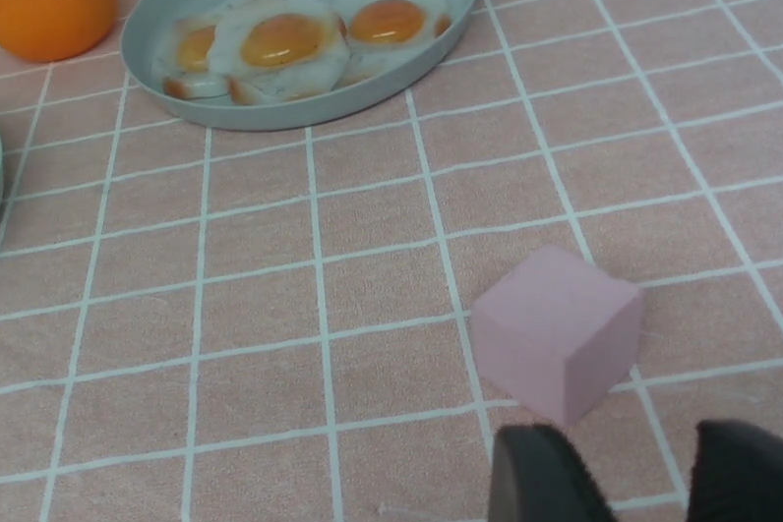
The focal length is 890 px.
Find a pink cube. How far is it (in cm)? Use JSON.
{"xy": [558, 328], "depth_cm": 25.7}
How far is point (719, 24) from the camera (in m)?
0.41
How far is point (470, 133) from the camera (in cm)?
39.2
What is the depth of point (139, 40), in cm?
50.1
